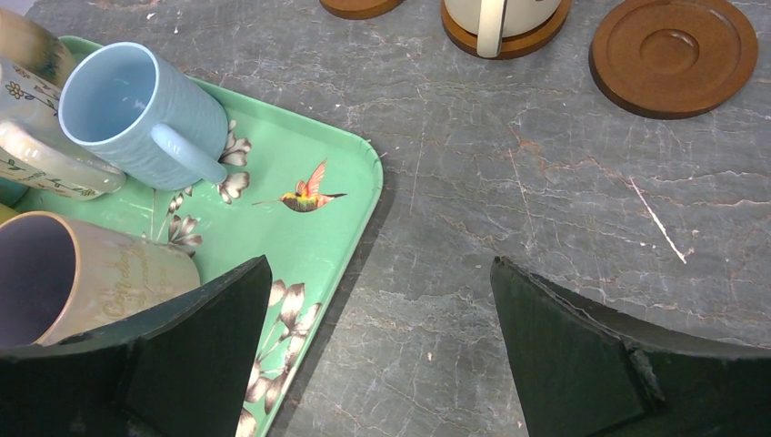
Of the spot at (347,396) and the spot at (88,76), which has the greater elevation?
spot at (88,76)
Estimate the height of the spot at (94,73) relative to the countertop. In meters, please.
0.081
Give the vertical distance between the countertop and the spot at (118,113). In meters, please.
0.049
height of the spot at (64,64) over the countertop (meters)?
0.042
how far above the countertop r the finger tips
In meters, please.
0.157
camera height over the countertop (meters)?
0.301
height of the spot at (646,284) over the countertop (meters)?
0.000
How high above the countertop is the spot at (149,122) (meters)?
0.085
